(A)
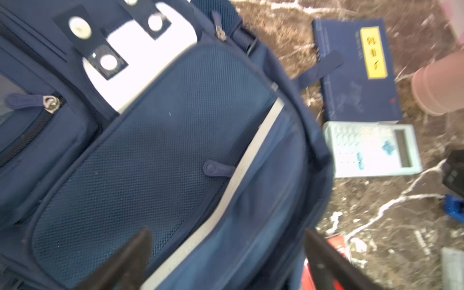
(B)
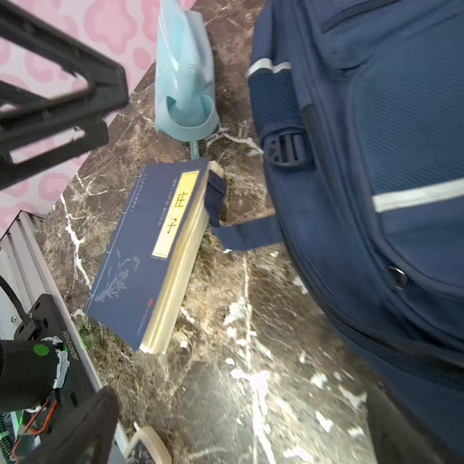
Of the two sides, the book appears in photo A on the right.
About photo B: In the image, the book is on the left.
